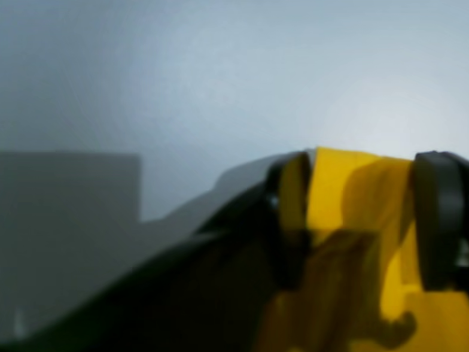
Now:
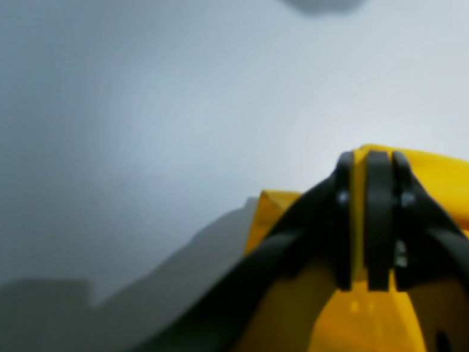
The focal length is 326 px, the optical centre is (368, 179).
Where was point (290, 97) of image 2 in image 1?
[404, 41]
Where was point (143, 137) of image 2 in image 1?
[159, 70]
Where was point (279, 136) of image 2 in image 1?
[375, 105]
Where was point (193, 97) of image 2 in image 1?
[248, 13]
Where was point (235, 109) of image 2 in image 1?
[315, 47]
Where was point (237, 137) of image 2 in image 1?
[310, 95]
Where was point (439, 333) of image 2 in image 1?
on the gripper
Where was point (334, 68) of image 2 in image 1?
out of view
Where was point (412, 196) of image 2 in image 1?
on the gripper
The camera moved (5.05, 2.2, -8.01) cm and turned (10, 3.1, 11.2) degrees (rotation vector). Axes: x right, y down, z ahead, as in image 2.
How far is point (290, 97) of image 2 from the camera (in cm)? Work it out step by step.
Same point in image 1: (404, 41)
Lens distortion: small
Corrected for the turn = (404, 41) rotated by (-10, -3.1, -11.2) degrees = (364, 102)
Shift in x = 364 - 290 = 74 px
Pixels from centre = 364 - 368 = -4 px
Depth = (focal length · move right - pixels from centre · move ahead) / shift = (326 · 5.05 - (-4) · (-8.01)) / 74 = (1646.3 - 32.04) / 74 = 1614.26 / 74 = 21.8 cm
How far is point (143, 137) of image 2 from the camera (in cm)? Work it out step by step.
Same point in image 1: (159, 70)
Lens distortion: small
Corrected for the turn = (159, 70) rotated by (-10, -3.1, -11.2) degrees = (128, 171)
Shift in y = 171 - 137 = 34 px
Pixels from centre = 171 - 179 = -8 px
Depth = (focal length · move down - pixels from centre · move ahead) / shift = (326 · 2.2 - (-8) · (-8.01)) / 34 = (717.2 - 64.08) / 34 = 653.12 / 34 = 19.2 cm
